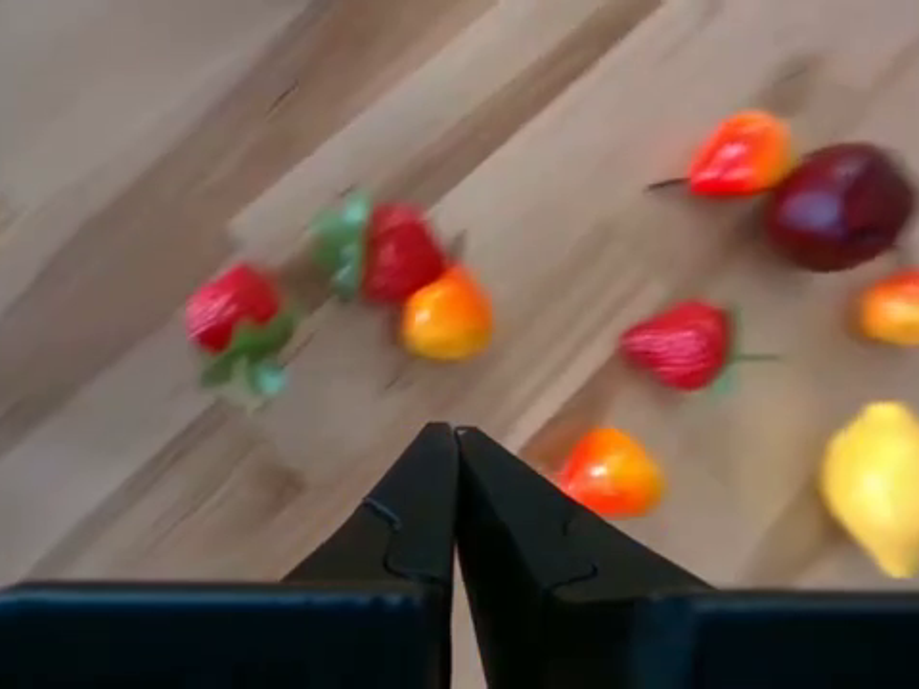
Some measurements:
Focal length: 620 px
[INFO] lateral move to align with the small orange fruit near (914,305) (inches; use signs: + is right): +7.6
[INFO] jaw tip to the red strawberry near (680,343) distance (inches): 5.7
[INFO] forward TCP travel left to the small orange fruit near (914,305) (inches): 5.3
